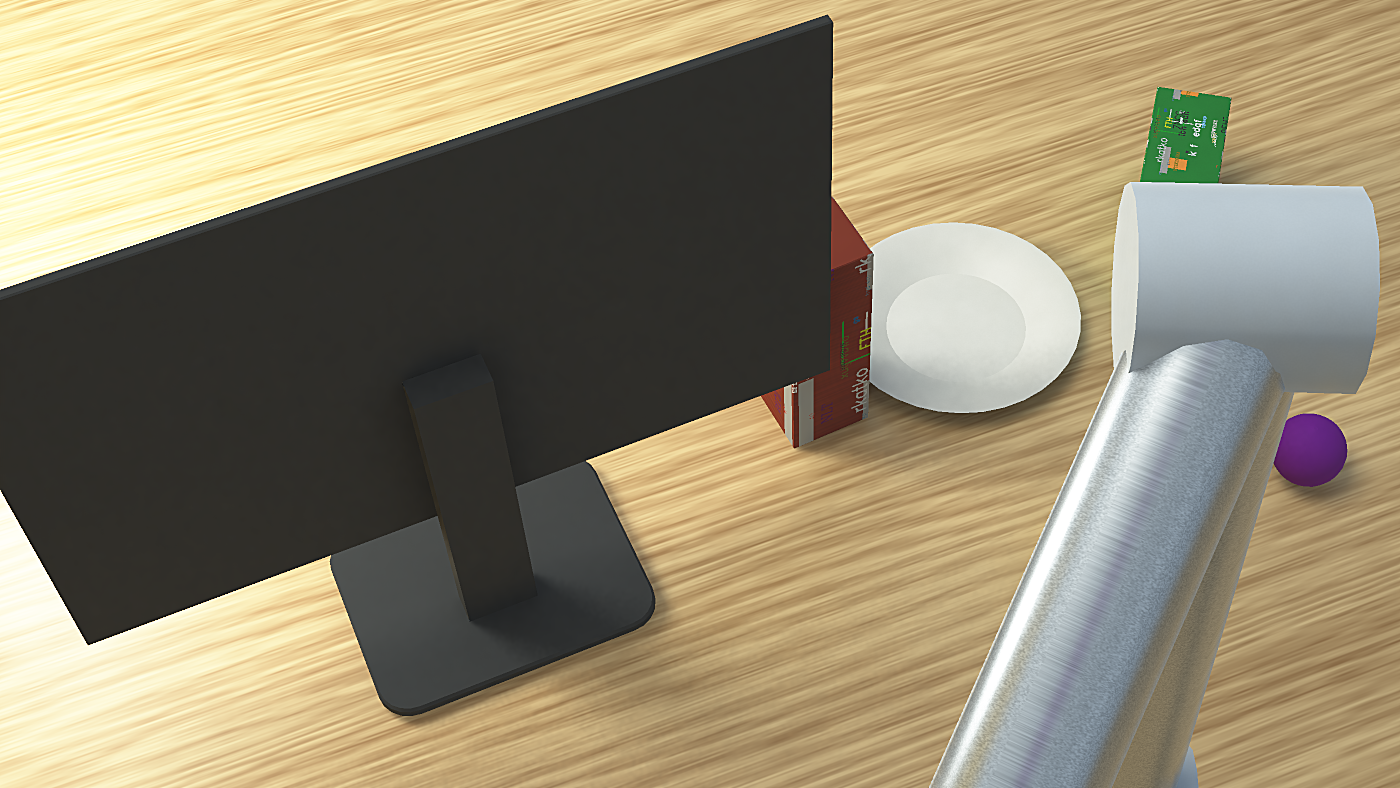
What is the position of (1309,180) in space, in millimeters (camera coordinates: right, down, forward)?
(532, -186, 1789)

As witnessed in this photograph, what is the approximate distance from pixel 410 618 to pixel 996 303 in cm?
55.3

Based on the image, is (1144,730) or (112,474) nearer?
(1144,730)

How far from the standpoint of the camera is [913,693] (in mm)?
1505

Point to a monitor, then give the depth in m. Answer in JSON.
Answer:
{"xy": [430, 369], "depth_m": 1.351}

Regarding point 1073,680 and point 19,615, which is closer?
point 1073,680

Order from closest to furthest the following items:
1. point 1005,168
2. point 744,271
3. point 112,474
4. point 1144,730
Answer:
point 1144,730 < point 112,474 < point 744,271 < point 1005,168

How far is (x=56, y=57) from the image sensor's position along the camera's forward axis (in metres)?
1.95

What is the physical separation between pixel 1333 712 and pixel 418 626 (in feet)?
2.22

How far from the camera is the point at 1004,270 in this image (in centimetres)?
173.1

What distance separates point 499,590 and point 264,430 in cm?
27.2

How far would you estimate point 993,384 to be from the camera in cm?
166.1

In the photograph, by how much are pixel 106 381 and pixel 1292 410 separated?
0.93m

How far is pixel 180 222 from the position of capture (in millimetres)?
1819

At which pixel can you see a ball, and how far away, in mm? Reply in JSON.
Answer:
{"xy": [1310, 450], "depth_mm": 1557}

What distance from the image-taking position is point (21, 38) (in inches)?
77.65

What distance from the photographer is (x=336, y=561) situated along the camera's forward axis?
1.58m

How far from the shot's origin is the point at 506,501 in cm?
145.0

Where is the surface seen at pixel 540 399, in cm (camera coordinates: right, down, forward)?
(-11.1, 0.4, 142.3)
